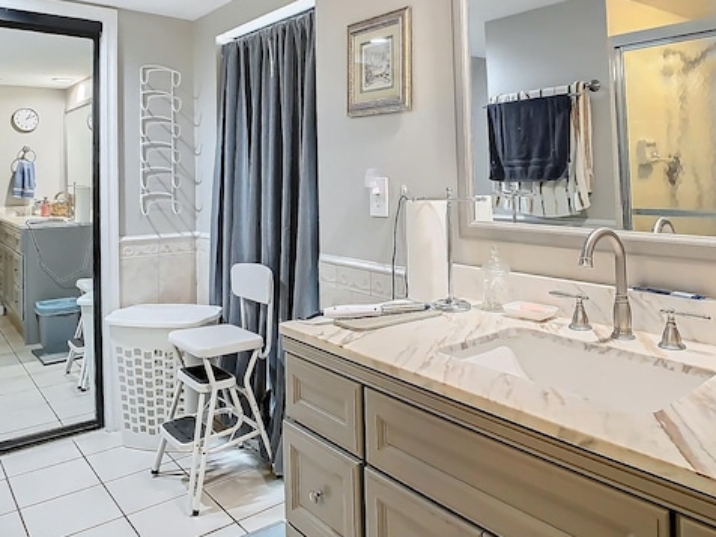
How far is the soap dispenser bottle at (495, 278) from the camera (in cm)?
164.0
